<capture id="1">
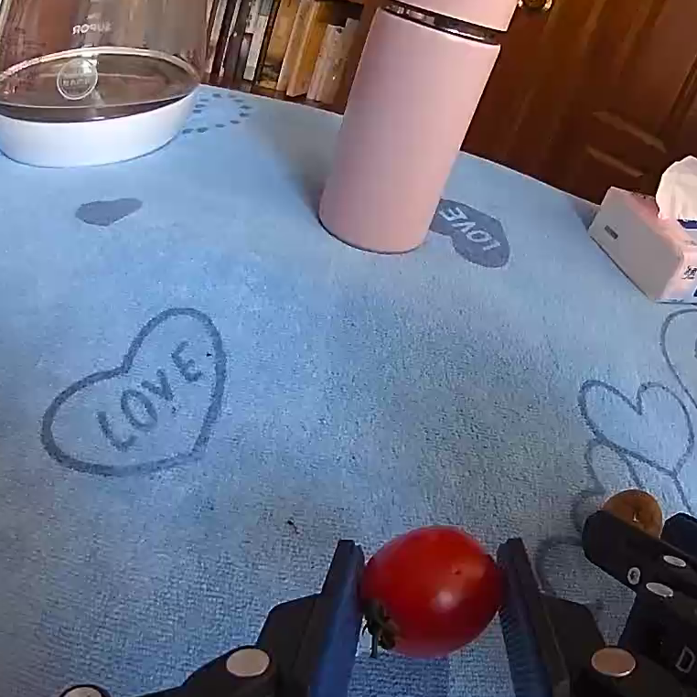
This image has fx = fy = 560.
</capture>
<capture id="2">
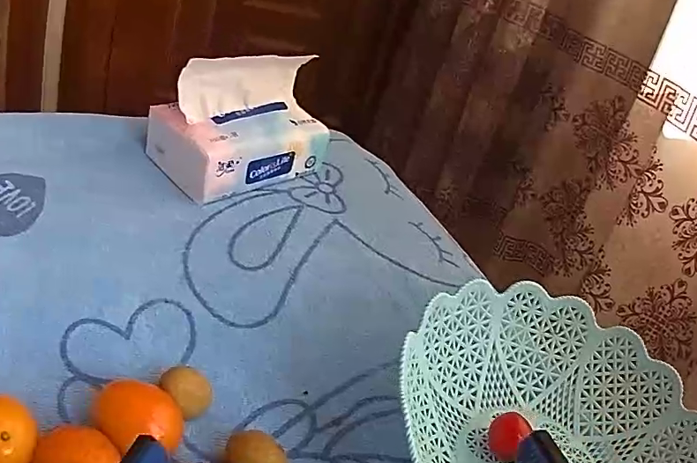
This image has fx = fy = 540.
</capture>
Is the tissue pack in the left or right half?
Left.
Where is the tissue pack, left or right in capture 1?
Right.
